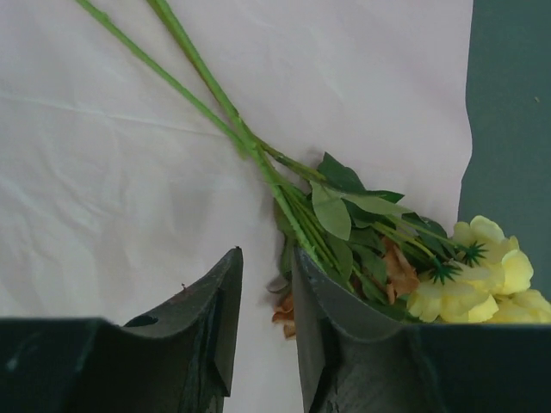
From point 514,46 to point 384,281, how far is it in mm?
325

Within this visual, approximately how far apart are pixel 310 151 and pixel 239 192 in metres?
0.07

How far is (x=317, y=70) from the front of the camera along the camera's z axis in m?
0.27

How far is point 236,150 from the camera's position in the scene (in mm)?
247

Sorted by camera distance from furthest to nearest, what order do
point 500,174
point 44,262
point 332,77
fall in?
point 500,174
point 332,77
point 44,262

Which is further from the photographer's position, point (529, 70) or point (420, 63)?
point (529, 70)

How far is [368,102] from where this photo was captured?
11.45 inches

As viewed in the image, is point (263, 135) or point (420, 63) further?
point (420, 63)

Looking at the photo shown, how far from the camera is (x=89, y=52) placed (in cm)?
21.1

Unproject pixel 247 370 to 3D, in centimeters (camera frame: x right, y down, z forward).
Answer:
(-2.1, 12.1, 25.2)

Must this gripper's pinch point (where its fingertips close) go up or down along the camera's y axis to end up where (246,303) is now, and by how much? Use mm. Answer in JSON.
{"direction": "down", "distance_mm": 50}

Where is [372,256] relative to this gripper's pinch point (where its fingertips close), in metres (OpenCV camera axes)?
(0.070, 0.013, 0.083)

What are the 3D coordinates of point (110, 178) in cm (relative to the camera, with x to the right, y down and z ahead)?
(-10.6, -2.0, 21.6)

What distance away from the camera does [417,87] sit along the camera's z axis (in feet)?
1.02

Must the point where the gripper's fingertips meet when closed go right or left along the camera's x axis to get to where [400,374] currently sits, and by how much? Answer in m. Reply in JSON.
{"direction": "right", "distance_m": 0.017}

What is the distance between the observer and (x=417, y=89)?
1.021 feet

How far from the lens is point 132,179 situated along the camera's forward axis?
221 millimetres

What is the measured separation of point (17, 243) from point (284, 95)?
0.667 feet

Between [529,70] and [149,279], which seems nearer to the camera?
[149,279]

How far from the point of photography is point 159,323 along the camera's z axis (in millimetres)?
70

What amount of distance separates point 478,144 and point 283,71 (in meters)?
0.22

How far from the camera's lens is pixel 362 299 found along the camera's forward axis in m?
0.24

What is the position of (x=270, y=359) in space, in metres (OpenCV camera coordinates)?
(-0.004, 0.115, 0.259)

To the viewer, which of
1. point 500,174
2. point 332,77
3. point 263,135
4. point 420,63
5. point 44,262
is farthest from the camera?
point 500,174

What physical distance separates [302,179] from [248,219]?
0.169 feet

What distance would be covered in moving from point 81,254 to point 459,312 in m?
0.24

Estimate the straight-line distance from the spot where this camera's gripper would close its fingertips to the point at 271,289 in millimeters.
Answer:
117
